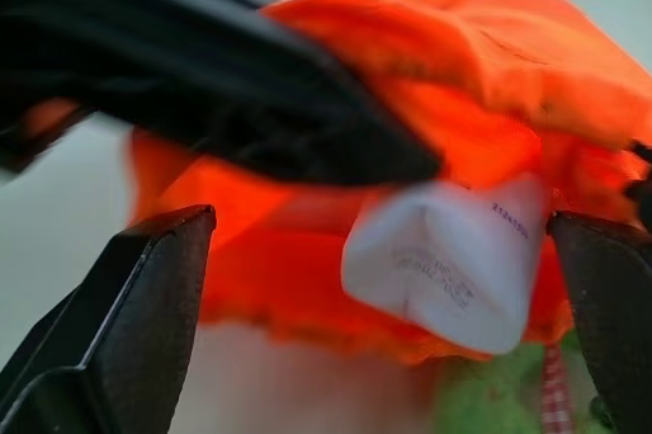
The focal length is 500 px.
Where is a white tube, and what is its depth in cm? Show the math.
Position in the image: (445, 262)
Opposite edges: (348, 236), (535, 271)
Span in the image = √((535 - 348)² + (271 - 236)²) = 190 px
Physical span ≈ 4.0 cm
Depth = focal length × physical span / span in the image = 500 × 4.0 / 190 = 10.5 cm
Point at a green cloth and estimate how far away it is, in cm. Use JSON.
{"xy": [515, 433], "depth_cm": 13.8}
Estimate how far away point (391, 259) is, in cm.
10.0
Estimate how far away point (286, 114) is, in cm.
8.6
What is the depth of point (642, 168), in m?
0.09
